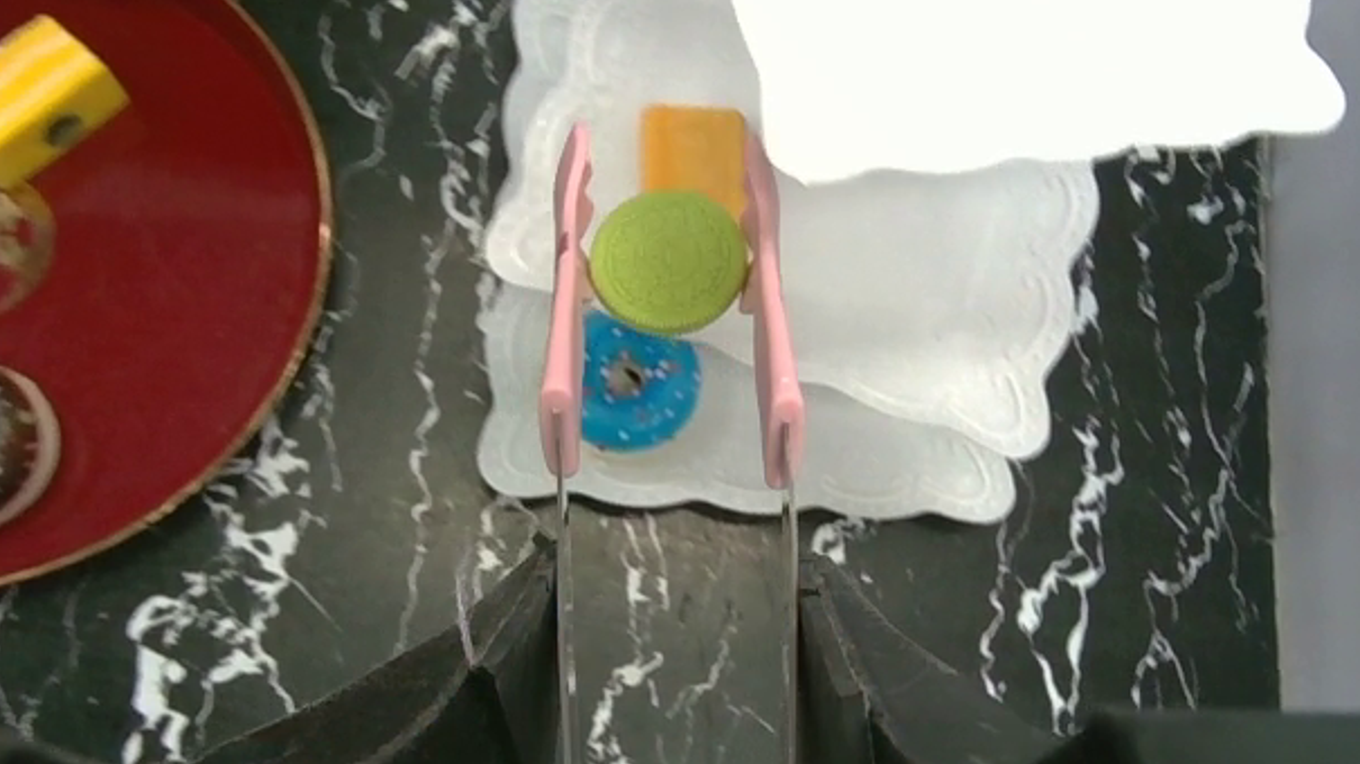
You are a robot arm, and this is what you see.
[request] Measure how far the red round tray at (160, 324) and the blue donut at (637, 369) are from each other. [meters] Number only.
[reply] 0.20
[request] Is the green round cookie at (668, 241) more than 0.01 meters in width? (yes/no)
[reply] Yes
